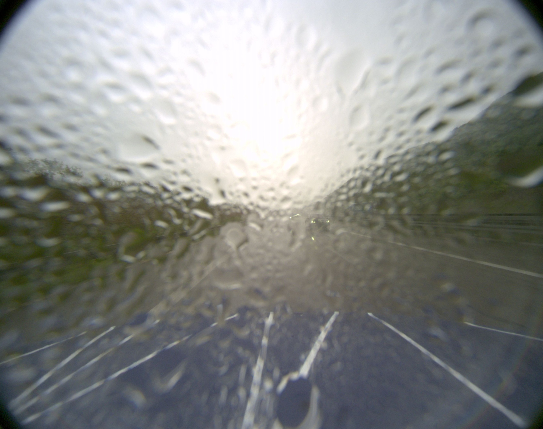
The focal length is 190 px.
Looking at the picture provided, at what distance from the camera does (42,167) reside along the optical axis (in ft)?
41.7

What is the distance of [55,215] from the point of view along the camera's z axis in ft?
32.2

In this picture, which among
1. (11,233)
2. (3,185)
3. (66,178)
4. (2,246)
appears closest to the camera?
(2,246)

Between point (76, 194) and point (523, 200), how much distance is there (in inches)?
2012

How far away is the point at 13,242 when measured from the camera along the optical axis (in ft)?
23.3

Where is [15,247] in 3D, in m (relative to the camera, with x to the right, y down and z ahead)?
(-9.35, 1.11, 6.95)

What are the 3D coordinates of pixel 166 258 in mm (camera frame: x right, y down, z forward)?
(-4313, 1694, 7724)

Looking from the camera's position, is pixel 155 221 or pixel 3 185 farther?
pixel 155 221

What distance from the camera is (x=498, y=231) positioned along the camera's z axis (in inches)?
360

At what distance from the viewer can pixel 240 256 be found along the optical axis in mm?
7659

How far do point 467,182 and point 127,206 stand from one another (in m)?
55.9

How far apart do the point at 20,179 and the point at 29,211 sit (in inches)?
135

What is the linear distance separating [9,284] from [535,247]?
16.2 meters

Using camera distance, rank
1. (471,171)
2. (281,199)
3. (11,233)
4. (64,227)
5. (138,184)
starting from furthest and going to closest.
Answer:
(471,171), (138,184), (64,227), (11,233), (281,199)

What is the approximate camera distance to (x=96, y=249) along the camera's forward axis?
9155 mm

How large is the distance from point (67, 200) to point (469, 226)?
925 inches

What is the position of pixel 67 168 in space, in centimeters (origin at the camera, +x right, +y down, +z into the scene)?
(-1523, -357, 1413)

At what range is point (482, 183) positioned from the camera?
36596 millimetres

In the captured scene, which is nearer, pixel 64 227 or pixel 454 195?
pixel 64 227

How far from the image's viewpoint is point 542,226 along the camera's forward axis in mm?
8881

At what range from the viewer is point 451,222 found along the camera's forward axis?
496 inches

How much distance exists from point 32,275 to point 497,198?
50.1 metres

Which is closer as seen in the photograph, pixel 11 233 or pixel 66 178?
pixel 11 233
